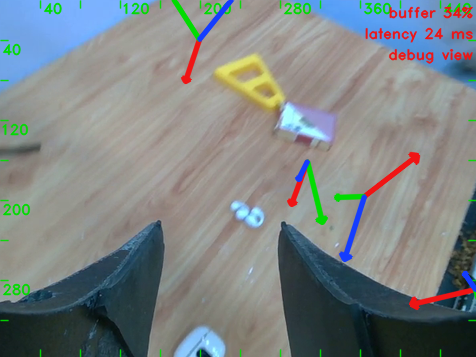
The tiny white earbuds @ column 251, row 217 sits 12.8 inches from the gripper's fingertips.
